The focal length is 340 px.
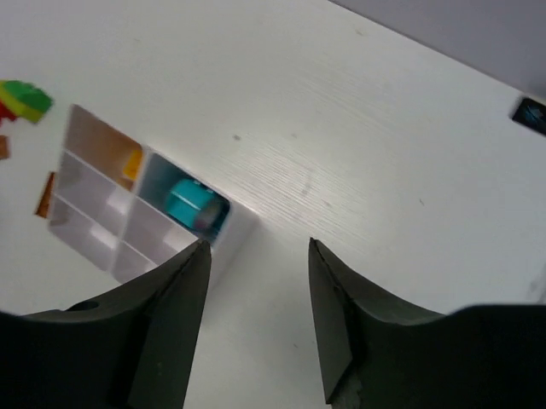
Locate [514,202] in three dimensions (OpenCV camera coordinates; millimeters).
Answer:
(277, -8, 379)

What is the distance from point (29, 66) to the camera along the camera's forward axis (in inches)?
19.08

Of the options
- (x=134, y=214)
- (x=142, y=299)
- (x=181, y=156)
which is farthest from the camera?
(x=181, y=156)

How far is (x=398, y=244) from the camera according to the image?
39.2cm

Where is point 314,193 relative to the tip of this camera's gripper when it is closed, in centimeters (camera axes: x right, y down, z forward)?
(5.7, -3.6, 26.2)

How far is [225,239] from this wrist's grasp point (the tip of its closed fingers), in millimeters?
167

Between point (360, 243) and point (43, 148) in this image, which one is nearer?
point (360, 243)

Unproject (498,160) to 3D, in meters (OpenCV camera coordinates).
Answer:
(0.263, -0.057, 0.386)

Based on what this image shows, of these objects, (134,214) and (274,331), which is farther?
(274,331)

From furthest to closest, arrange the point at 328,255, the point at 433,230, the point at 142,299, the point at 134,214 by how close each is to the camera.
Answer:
the point at 433,230 → the point at 134,214 → the point at 328,255 → the point at 142,299

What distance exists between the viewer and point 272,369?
1.307 feet

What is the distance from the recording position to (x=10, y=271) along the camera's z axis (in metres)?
0.458

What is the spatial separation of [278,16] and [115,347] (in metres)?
0.472

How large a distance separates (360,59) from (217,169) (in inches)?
8.97

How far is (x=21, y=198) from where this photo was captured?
18.36 inches

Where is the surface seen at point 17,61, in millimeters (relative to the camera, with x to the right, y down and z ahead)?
(-378, -218, 488)

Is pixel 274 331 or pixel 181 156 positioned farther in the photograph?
pixel 181 156

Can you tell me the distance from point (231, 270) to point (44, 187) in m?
0.293

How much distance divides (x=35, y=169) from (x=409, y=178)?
0.505 meters

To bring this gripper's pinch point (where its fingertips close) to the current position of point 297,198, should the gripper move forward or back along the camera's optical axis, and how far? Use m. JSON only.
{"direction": "forward", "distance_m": 0.264}

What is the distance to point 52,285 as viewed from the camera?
1.469ft

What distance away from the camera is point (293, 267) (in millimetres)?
406

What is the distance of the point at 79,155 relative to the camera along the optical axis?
35.6cm

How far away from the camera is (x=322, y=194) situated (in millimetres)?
410

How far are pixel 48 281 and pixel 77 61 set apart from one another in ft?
1.026

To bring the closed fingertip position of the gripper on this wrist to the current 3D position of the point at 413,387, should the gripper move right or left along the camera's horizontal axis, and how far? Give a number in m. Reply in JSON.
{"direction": "right", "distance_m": 0.026}

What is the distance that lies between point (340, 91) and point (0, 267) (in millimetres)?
521
